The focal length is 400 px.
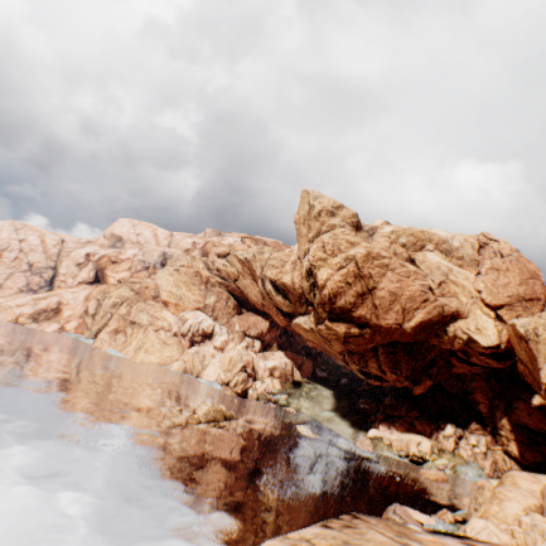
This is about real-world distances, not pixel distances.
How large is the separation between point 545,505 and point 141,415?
1912 inches

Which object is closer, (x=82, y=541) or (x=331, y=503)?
(x=82, y=541)

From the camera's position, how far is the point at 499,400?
78604mm

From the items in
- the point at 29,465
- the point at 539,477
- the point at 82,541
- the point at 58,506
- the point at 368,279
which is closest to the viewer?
the point at 82,541

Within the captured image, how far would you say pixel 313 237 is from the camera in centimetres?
7531

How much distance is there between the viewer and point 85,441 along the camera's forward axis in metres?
47.8

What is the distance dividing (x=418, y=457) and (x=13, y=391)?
64.6 meters

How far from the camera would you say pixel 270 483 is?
5009 centimetres

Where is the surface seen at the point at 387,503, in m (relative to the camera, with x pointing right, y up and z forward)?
(13.67, -27.40, 53.39)

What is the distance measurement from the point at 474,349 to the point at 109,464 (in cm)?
5729

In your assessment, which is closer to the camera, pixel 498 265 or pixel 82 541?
pixel 82 541

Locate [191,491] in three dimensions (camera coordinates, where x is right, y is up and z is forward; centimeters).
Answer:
(-841, -2164, 4335)

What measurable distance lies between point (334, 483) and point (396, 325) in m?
23.7

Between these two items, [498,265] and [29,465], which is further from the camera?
[498,265]

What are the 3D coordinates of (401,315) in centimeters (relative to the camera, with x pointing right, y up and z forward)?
(1964, -617, 6452)

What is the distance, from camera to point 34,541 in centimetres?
3029

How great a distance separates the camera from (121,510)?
36860 millimetres

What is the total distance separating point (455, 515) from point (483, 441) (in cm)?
2777

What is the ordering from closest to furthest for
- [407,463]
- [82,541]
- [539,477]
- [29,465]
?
[82,541] < [29,465] < [539,477] < [407,463]

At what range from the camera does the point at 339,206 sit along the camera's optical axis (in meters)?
76.6

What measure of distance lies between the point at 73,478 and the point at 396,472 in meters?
46.6

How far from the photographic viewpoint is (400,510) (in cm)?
4684

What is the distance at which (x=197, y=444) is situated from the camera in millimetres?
56043
